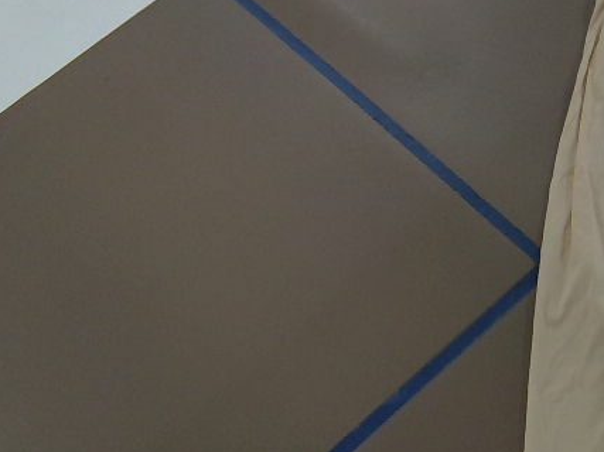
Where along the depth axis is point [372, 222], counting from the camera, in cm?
46.6 centimetres
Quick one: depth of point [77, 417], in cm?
44.6 centimetres
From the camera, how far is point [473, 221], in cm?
45.2 centimetres
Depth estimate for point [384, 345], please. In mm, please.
427 millimetres
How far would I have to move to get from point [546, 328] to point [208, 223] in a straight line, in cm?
24.8 centimetres
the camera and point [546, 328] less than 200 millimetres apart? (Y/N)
N
